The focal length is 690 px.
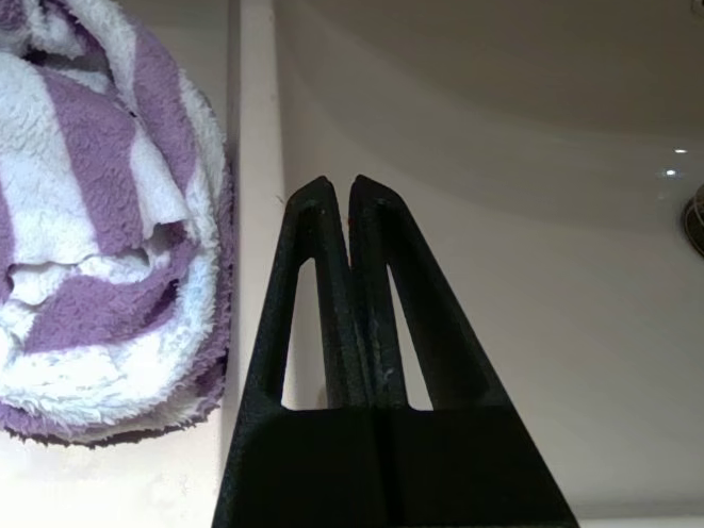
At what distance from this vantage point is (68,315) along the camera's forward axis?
20.2 centimetres

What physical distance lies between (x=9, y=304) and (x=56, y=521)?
6.8cm

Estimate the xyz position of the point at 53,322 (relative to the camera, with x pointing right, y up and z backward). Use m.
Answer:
(-0.089, -0.017, -0.200)

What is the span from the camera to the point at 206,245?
21.8 centimetres

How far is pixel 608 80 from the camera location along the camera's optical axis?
0.42 metres

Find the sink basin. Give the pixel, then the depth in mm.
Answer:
(556, 106), 422 mm

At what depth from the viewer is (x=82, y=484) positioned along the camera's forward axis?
0.21 m

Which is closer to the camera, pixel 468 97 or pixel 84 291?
pixel 84 291

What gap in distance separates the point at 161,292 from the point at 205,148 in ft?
0.18

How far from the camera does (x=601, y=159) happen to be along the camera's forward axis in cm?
42.0

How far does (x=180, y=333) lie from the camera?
20.6cm

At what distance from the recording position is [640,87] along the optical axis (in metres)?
0.42

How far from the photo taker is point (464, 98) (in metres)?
0.41

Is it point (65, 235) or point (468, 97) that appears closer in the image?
point (65, 235)

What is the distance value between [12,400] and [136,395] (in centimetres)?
3.7

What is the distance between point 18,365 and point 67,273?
0.03 meters

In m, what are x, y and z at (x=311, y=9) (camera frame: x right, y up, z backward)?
(-0.021, 0.131, -0.351)
